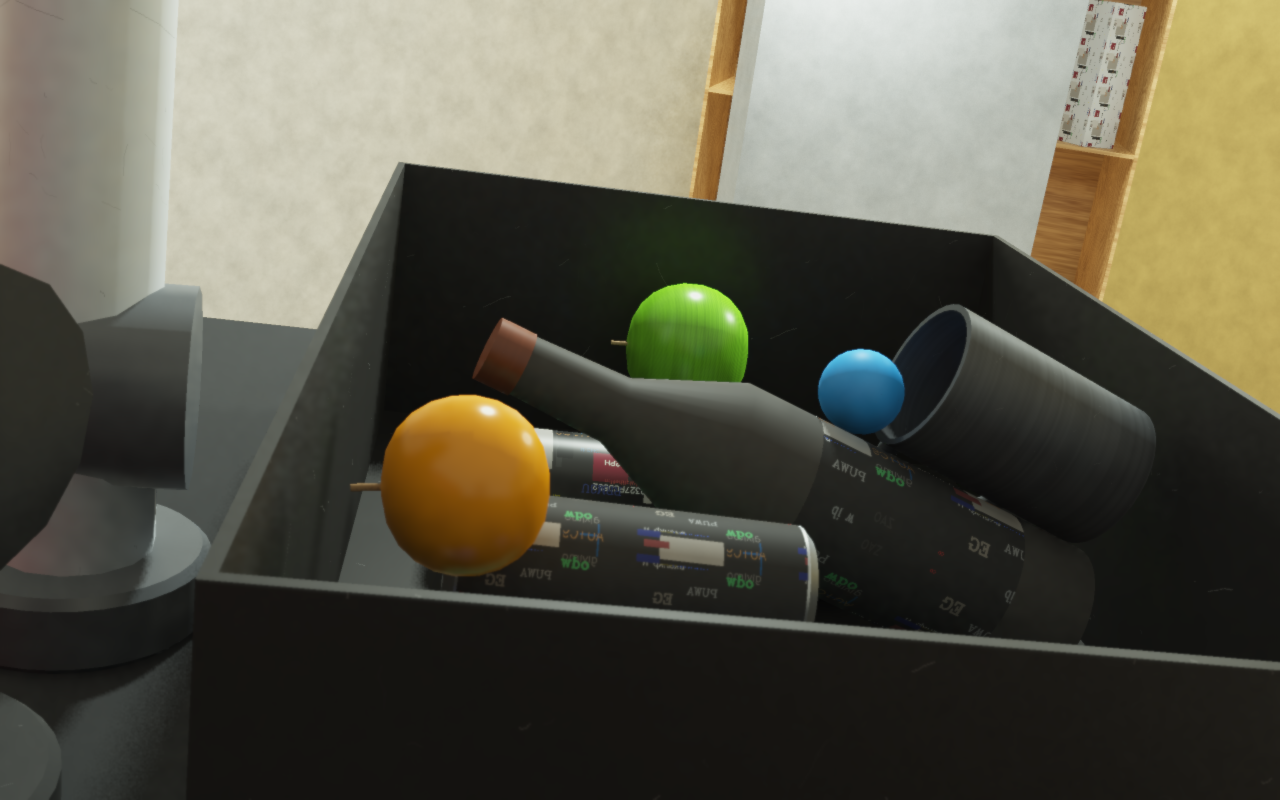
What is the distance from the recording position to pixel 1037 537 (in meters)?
0.652

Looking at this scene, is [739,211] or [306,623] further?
[739,211]

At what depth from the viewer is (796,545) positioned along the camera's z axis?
504 mm

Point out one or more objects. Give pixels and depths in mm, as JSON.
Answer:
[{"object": "ball", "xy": [861, 391], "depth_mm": 630}, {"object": "bottle", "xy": [819, 483], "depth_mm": 611}]

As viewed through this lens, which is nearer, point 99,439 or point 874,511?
point 99,439

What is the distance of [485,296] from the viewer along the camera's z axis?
0.912 meters

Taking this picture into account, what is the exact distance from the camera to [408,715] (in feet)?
1.093

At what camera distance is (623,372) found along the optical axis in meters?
0.937

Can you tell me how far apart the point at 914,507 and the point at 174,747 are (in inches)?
12.94

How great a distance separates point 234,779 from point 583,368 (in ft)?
1.003

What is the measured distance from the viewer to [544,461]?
451 millimetres

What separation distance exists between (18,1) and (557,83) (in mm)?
3092

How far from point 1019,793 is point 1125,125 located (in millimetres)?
2146

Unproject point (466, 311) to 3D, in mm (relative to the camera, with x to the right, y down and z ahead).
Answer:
(-114, -58, 914)

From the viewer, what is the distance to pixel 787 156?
1.965 meters

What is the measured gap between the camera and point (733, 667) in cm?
33.7

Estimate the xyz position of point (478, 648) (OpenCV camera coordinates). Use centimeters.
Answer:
(-3.8, 5.9, 32.9)

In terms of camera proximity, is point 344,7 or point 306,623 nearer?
point 306,623
